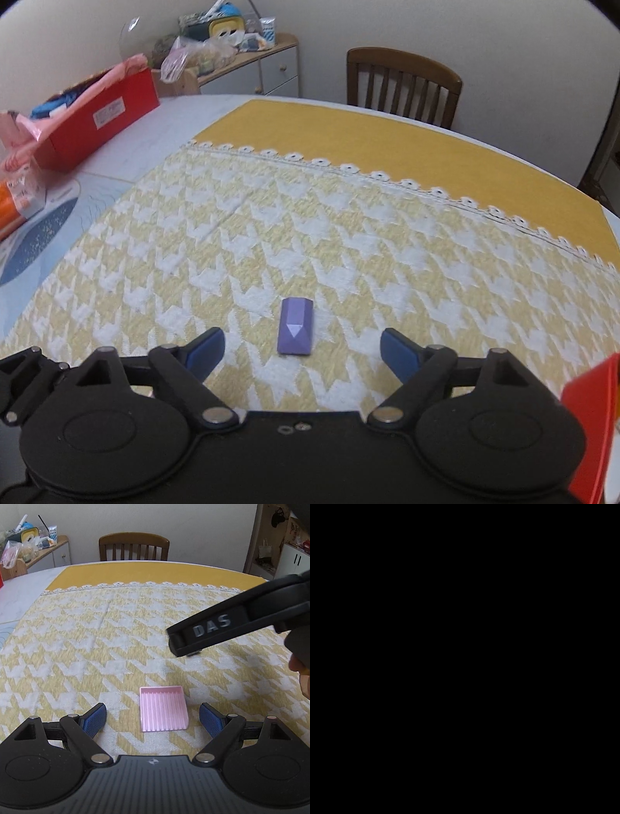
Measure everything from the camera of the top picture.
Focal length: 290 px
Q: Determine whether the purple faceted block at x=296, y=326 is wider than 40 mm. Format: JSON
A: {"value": false}
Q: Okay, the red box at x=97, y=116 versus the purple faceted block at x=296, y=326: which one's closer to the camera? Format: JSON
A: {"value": "purple faceted block"}
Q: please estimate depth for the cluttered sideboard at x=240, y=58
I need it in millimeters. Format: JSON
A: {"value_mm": 702}
